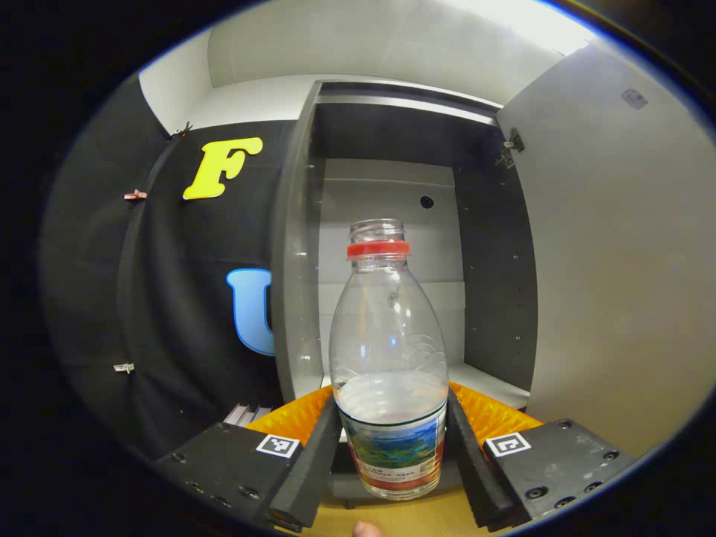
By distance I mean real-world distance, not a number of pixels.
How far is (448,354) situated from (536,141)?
513 mm

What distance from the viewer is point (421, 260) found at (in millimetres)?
509

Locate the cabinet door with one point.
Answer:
[624,261]

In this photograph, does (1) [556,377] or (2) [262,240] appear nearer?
(1) [556,377]

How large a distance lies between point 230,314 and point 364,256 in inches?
25.64

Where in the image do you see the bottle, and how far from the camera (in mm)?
(388,358), 94 mm

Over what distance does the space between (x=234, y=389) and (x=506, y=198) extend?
88.0 cm

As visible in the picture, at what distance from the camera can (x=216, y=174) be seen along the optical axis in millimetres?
682

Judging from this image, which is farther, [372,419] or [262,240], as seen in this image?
[262,240]

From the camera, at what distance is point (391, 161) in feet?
1.803

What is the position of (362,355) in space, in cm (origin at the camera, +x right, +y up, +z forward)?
(0.1, -4.3, 9.8)

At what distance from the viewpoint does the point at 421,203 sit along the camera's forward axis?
0.534 m

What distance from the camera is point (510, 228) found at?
1.088 ft

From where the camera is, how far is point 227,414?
1.805ft

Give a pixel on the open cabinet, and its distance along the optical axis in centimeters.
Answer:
[393, 189], 53.7 centimeters

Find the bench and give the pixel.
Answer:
[393,522]

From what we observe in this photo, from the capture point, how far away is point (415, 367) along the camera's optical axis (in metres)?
0.094

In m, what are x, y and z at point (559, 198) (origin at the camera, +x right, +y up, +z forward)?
(0.249, 0.105, 0.208)

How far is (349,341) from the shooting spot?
10.3cm

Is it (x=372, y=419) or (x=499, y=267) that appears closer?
(x=372, y=419)

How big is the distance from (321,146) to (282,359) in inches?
16.42
